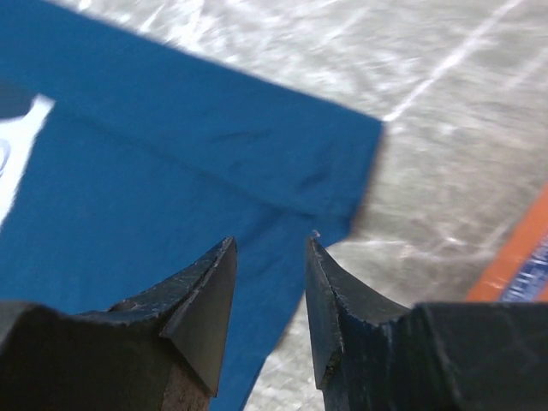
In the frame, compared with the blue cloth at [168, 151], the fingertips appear lower.
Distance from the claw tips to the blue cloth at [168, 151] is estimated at 6 inches.
